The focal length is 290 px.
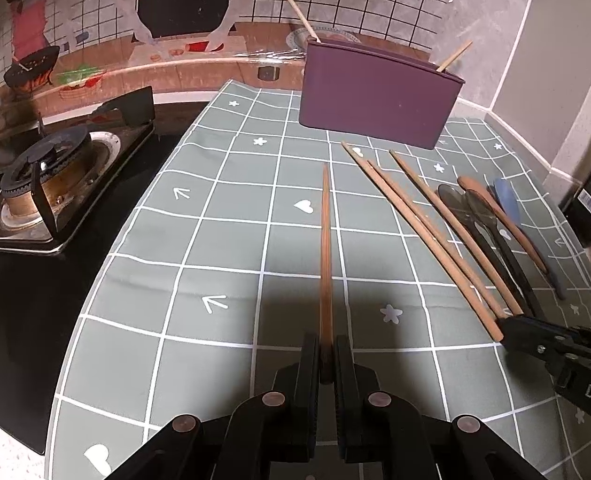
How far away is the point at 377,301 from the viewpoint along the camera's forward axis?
0.16 meters

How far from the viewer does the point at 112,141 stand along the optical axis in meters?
0.27

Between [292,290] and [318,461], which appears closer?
[318,461]

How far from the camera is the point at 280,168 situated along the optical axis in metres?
0.26

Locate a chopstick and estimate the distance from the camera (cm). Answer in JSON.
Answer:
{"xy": [324, 249], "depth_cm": 18.7}

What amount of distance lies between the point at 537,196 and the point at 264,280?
1.180 feet

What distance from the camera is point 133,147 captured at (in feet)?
0.83

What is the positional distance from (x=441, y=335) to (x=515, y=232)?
170 millimetres

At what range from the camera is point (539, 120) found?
28.6 cm

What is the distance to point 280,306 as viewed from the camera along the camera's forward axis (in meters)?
0.16

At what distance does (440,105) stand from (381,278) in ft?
0.81

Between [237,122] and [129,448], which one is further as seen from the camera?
[237,122]

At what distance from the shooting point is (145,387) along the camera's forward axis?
0.11 m

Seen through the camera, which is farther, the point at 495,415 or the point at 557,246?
the point at 557,246

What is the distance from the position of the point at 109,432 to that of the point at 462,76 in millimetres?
595

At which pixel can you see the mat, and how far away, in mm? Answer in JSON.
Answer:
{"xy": [210, 249], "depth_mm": 180}

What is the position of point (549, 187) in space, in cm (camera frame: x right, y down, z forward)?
(34.3, -8.4, 27.7)

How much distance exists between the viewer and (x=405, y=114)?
30.5 centimetres

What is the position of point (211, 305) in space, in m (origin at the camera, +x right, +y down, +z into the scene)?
(-0.047, 0.035, 0.152)
